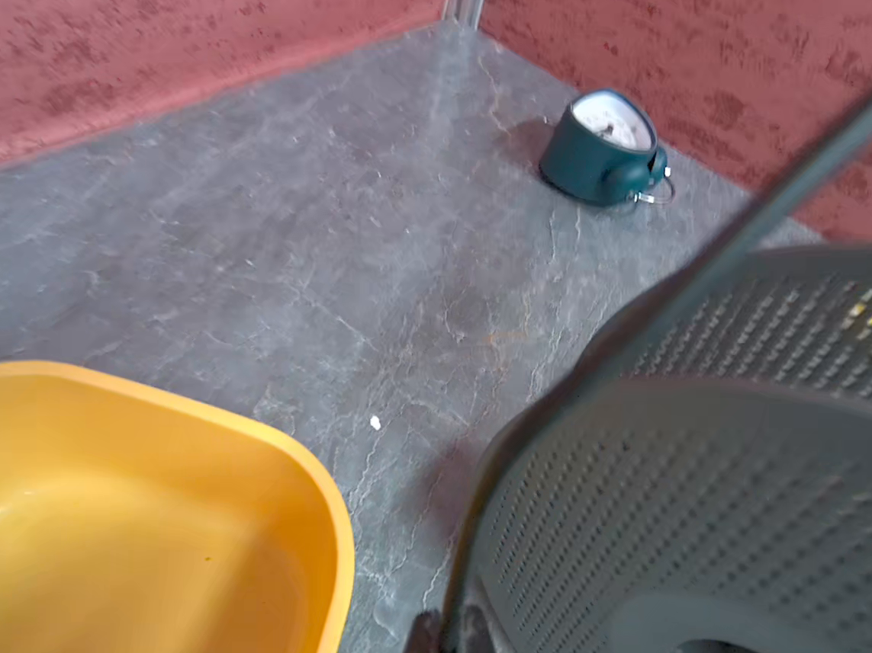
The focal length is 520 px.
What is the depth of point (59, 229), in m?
0.30
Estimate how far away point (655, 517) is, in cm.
12.7
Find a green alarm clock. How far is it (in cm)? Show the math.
Position in the image: (601, 163)
Endpoints: (557, 126), (668, 179)
Size in pixels = √((668 − 557)² + (179 − 126)²) = 123 px
True size ≈ 10.5 cm
Distance from the camera = focal length × true size / size in pixels = 520 × 10.5 / 123 = 44.4 cm
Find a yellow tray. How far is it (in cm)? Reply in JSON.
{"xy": [37, 585], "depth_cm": 19.7}
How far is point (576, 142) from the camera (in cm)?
40.9
